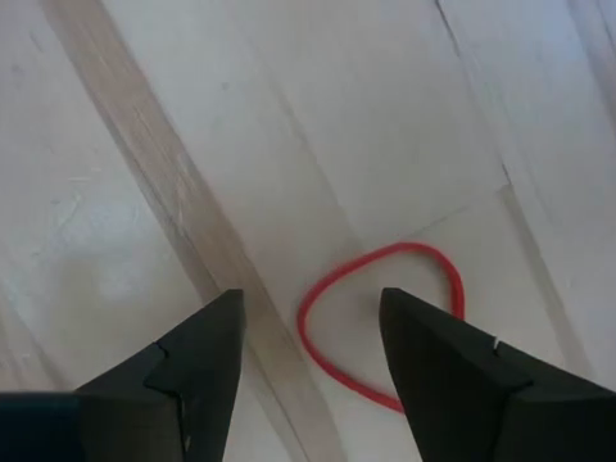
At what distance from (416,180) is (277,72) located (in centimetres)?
4.5

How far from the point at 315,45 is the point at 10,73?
0.246 feet

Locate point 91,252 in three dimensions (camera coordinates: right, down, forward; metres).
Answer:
(-0.055, 0.005, 0.102)

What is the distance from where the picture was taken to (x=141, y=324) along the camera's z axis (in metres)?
0.105

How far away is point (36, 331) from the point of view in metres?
0.101

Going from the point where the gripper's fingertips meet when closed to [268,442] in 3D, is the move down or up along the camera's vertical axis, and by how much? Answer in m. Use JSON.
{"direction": "down", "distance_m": 0.038}

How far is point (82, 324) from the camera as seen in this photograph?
0.337 feet

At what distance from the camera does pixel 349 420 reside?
11.5 cm

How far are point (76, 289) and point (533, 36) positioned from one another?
0.136m

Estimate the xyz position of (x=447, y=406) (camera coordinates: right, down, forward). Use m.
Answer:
(0.025, 0.031, 0.076)

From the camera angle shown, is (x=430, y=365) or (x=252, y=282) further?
(x=252, y=282)

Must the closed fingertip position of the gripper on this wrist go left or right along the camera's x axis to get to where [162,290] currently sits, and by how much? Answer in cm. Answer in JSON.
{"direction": "left", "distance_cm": 4.0}

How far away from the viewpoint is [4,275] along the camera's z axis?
0.325 feet

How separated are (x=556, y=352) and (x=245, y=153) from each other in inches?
4.05

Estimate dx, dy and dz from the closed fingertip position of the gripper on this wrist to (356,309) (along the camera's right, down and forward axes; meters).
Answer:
(0.010, 0.001, 0.002)

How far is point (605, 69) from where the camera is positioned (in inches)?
4.58

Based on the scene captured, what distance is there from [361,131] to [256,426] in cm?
8.4

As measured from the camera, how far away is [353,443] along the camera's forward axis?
4.54 inches

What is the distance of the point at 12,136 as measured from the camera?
0.097 m

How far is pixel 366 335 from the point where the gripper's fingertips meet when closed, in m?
0.016

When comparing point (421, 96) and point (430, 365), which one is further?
point (421, 96)

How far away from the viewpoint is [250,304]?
10.8 cm

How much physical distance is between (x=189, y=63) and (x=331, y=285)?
6.7cm

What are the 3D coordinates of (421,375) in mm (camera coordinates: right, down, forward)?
(23, 29, 84)
